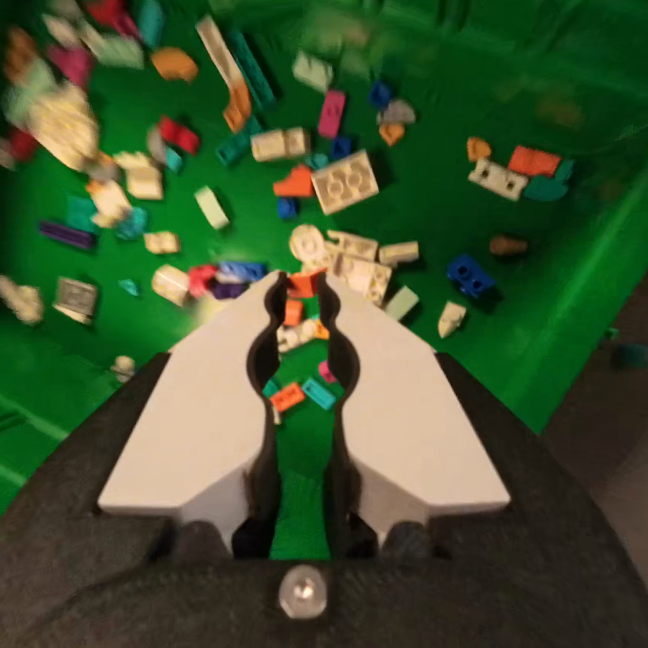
| the blue brick at 469,281 depth from viewpoint (cm) | 16 |
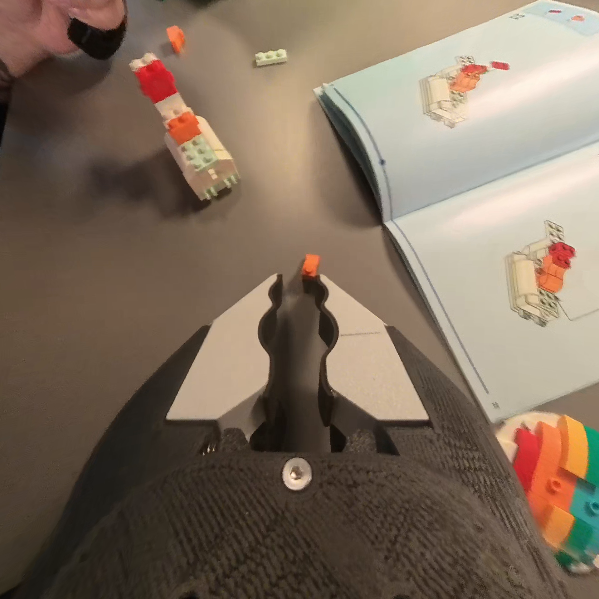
| the open instruction booklet at 486,162 depth from viewpoint (cm) | 15 |
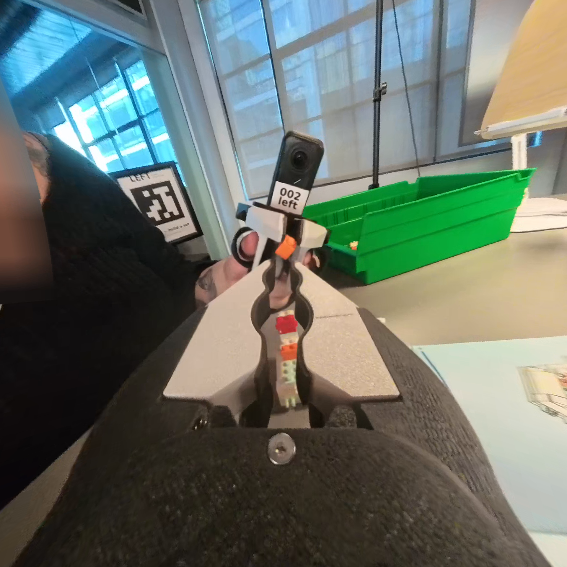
| the green parts bin at 414,221 depth from viewpoint (cm) | 31 |
